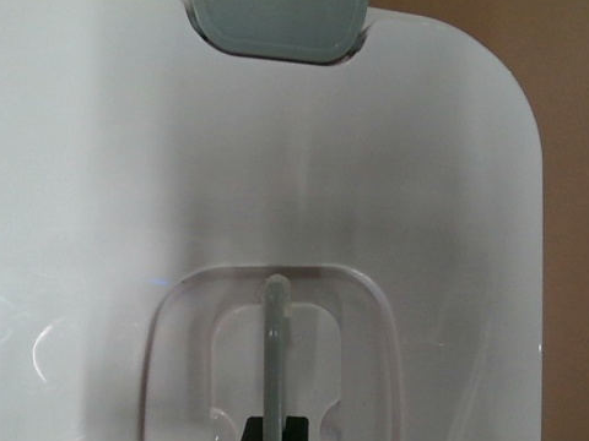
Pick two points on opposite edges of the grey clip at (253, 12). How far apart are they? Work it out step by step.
Physical size ≈ 6.5 cm
Opposite edges: (188, 5), (364, 25)
Size in pixels = √((364 − 188)² + (25 − 5)²) = 177 px
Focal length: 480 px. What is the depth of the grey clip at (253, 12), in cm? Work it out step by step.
Distance from the camera = focal length × physical size ÷ size in pixels = 480 × 6.5 ÷ 177 = 17.6 cm
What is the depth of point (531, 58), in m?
0.372
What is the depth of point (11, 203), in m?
0.167
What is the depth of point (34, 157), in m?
0.168
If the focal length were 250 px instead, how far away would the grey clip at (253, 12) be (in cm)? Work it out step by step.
Distance from the camera = focal length × physical size ÷ size in pixels = 250 × 6.5 ÷ 177 = 9.2 cm
